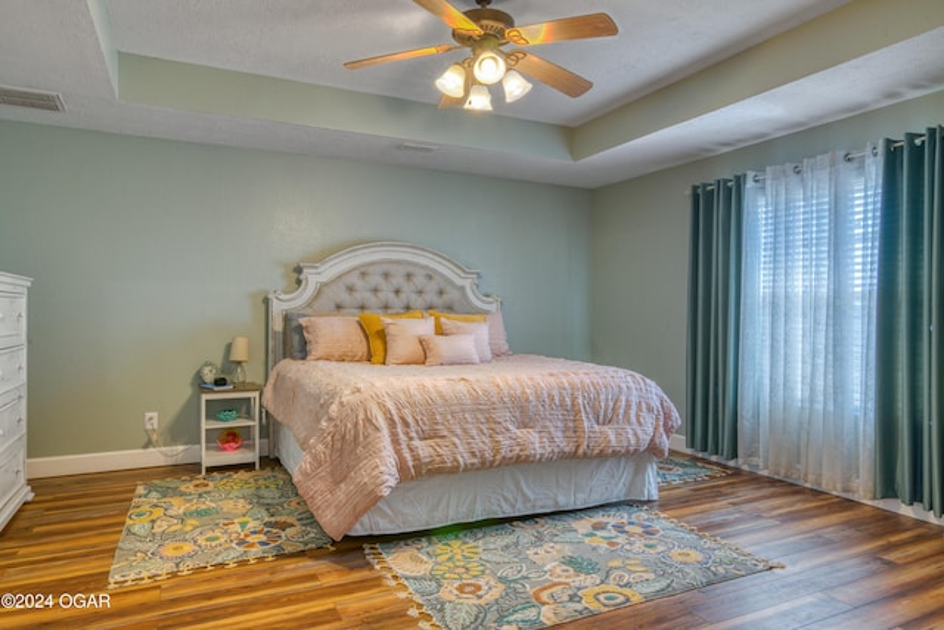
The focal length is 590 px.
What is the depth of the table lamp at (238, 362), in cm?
394.9
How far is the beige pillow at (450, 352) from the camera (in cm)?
381.4
